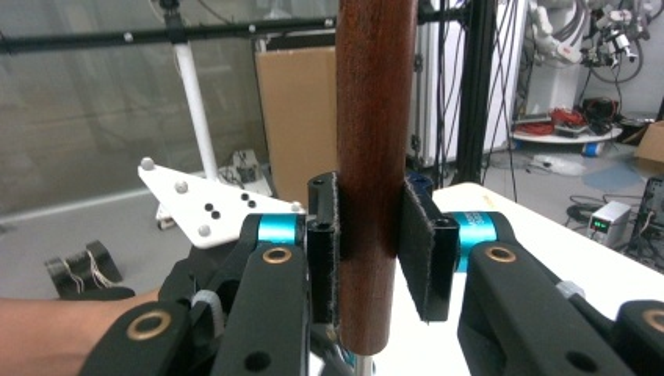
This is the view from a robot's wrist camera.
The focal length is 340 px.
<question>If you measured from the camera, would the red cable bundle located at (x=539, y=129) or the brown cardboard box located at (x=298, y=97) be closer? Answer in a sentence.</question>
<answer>Of the red cable bundle located at (x=539, y=129) and the brown cardboard box located at (x=298, y=97), the one in front from the camera's view is the brown cardboard box.</answer>
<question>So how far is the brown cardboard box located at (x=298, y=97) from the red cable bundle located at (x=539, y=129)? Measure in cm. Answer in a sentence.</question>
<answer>The direct distance between the brown cardboard box located at (x=298, y=97) and the red cable bundle located at (x=539, y=129) works out to 199.2 cm.</answer>
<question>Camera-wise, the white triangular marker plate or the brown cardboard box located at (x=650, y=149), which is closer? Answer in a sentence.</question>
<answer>Between the white triangular marker plate and the brown cardboard box located at (x=650, y=149), the one that comes first in depth is the white triangular marker plate.</answer>
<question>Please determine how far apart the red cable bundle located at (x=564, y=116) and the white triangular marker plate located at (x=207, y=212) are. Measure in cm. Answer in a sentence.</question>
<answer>In the real scene, the red cable bundle located at (x=564, y=116) and the white triangular marker plate located at (x=207, y=212) are separated by 305.9 cm, point to point.</answer>
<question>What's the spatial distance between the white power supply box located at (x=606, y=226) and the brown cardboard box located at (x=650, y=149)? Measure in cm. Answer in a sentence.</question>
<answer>Taking depth into account, the white power supply box located at (x=606, y=226) and the brown cardboard box located at (x=650, y=149) are 112.9 cm apart.</answer>
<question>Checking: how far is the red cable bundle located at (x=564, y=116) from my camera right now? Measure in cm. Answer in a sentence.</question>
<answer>The estimated depth of the red cable bundle located at (x=564, y=116) from the camera is 257.0 cm.</answer>
